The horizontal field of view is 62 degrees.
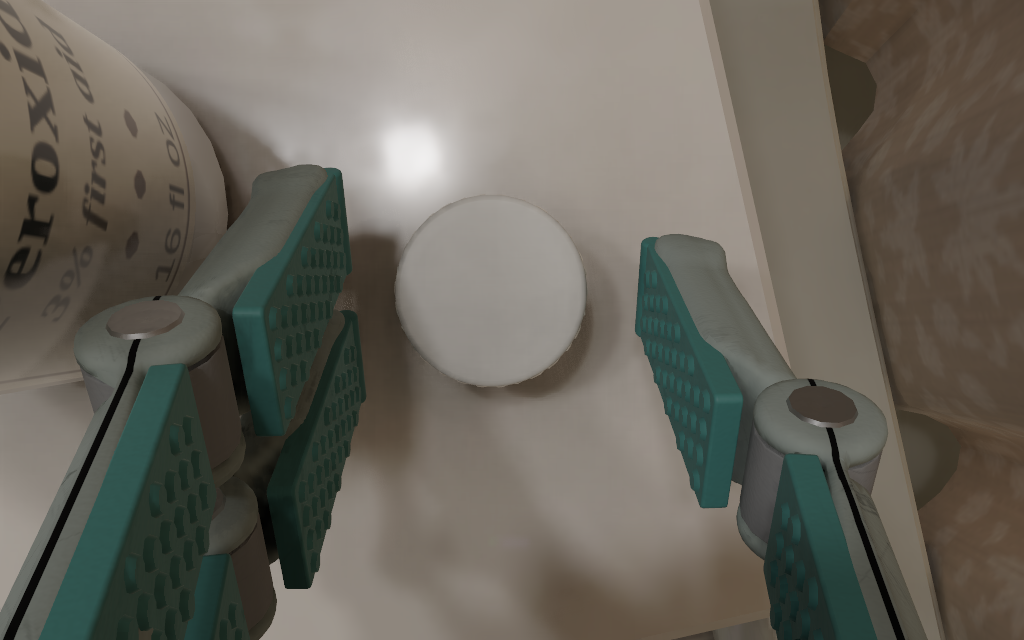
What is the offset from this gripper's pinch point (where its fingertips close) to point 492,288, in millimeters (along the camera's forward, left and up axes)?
(12, 1, 8)

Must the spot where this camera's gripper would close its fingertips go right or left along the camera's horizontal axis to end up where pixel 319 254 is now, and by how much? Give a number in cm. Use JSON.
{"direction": "left", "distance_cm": 2.5}

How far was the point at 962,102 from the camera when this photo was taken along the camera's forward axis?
0.444m

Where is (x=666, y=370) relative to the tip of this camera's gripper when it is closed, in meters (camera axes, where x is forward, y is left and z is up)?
(-0.004, -0.026, -0.005)

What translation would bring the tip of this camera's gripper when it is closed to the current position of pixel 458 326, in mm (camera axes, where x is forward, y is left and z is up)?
(12, 7, 2)

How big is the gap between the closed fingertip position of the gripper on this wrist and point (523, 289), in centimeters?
1.5

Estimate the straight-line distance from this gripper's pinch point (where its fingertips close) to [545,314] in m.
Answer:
0.015

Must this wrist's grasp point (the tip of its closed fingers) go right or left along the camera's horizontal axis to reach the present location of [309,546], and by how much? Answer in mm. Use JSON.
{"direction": "left", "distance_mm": 25}

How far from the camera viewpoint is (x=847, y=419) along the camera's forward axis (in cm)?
9.6

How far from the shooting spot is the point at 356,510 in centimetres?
17.5

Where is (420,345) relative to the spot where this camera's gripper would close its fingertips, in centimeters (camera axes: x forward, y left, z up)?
(1.2, 1.3, -0.2)

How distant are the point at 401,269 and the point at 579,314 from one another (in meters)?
0.031

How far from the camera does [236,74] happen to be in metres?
0.174

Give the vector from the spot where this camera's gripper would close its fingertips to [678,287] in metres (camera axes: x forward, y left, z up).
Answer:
(-0.005, -0.027, 0.008)

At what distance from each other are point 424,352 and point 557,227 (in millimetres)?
31

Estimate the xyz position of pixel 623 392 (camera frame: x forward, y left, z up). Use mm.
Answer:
(175, -23, -15)

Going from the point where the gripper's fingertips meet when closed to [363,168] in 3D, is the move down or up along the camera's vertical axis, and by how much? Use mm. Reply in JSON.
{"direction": "up", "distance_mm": 34}

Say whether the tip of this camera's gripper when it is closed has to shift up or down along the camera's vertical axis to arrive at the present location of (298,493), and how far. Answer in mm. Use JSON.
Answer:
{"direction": "down", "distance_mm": 20}

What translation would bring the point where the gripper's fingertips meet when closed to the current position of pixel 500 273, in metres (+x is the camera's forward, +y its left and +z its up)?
(0.012, 0.000, 0.011)

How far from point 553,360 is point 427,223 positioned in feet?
0.104
